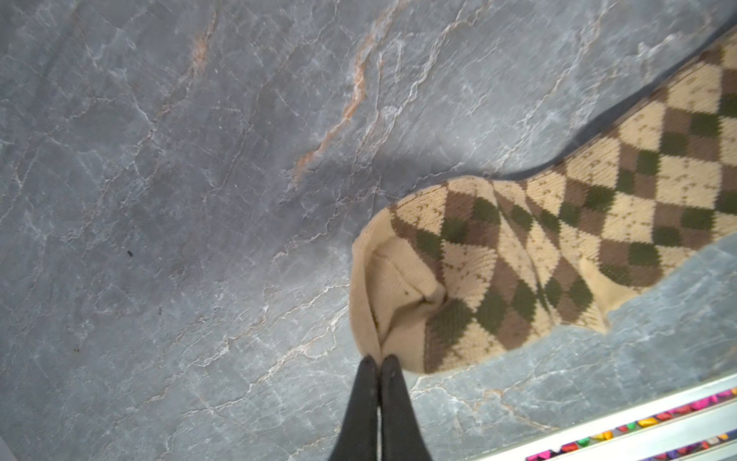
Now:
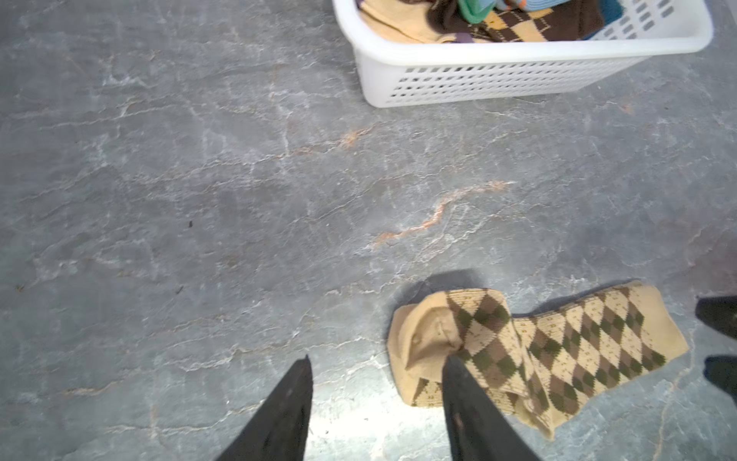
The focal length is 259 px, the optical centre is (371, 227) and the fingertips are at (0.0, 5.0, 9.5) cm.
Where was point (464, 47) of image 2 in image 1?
out of view
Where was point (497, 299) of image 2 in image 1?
[468, 192]
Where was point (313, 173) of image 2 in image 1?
[189, 132]
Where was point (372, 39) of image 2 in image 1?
out of view
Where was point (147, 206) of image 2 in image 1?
[93, 255]
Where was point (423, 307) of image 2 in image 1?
[364, 252]
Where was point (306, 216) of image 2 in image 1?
[211, 188]
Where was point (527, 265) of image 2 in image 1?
[536, 79]
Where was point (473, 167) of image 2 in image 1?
out of view
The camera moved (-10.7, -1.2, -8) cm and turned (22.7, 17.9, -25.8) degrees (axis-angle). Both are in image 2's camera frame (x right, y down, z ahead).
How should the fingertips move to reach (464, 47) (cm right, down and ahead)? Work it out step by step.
In image 1: out of view, so can't triangulate
Estimated depth ≈ 17.3 cm
Right of the camera ≈ 6.2 cm
Down from the camera ≈ -11.2 cm
Offset = (right, down, depth) - fingertips = (6.2, -11.2, 17.3) - (0.0, 5.0, 9.5) = (6.2, -16.2, 7.8) cm
Between the fingers? no
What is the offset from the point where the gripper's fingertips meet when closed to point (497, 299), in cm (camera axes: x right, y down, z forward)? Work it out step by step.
In image 1: (468, 192)
Lens distortion: small
Corrected for the turn = (468, 192) rotated by (-22.7, -17.9, 25.8) degrees = (369, 321)
Disparity in x = 369 - 497 = -128 px
Pixels from centre = 369 - 371 = -2 px
Depth = (focal length * move right - pixels from centre * move ahead) / disparity = (259 * (-10.7) - (-2) * (-8)) / (-128) = (-2771.3 - 16) / (-128) = -2787.3 / (-128) = 21.8 cm
Right of the camera ≈ 10.6 cm
Down from the camera ≈ 5.7 cm
Offset = (right, down, depth) - fingertips = (10.6, 5.7, 21.8) - (0.0, 5.0, 9.5) = (10.6, 0.7, 12.3) cm
Between the fingers? no
